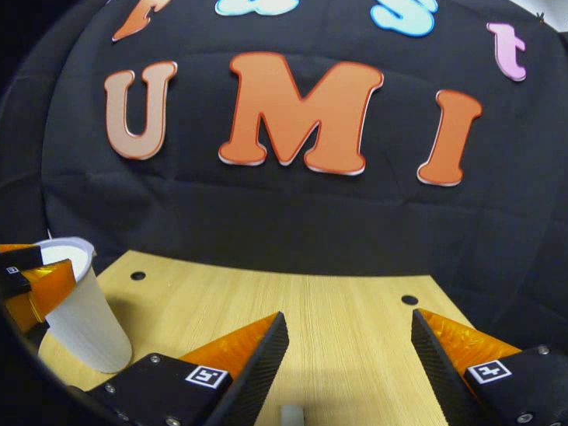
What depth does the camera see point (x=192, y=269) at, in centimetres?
around 78.5 cm
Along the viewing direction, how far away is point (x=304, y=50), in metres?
around 0.495 m
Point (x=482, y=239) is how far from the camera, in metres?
around 0.631 m
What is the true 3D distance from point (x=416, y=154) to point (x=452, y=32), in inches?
around 18.0 in
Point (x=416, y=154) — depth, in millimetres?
around 573 mm
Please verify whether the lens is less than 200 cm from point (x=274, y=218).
yep
